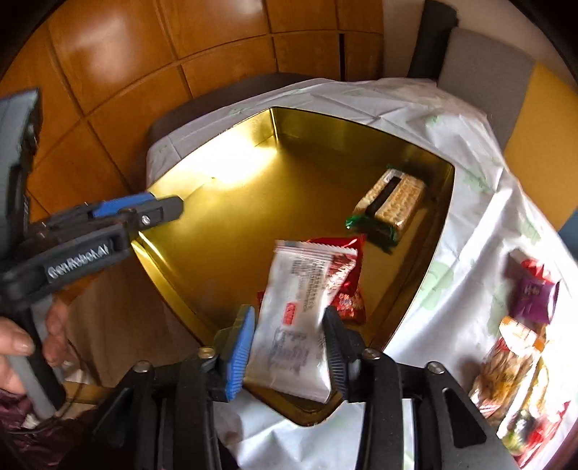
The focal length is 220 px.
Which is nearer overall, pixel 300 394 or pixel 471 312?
pixel 300 394

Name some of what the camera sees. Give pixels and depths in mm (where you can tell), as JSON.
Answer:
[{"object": "large gold tin", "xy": [442, 203]}, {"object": "white wrapper", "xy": [299, 317], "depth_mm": 116}, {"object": "red packet", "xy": [346, 289], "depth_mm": 146}]

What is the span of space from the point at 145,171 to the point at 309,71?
85.0 cm

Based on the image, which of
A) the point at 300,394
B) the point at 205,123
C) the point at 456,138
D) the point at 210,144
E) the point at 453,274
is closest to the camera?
the point at 300,394

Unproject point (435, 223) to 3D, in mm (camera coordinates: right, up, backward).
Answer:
(145, 28, -180)

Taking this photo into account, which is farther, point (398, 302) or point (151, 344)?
point (151, 344)

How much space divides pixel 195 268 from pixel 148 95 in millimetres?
744

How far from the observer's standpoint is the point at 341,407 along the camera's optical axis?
0.430 ft

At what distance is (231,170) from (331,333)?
262 mm

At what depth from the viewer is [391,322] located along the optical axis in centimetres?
12.5

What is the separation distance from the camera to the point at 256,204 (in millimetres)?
243

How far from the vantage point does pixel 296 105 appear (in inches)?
15.55

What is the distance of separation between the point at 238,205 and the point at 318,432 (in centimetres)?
23.7

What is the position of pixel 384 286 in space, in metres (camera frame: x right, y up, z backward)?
(0.083, -0.028, -0.175)

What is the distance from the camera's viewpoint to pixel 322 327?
111 mm

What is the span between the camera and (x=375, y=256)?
190 mm

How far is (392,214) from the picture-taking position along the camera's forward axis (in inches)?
6.93

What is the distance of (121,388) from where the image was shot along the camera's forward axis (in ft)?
0.16
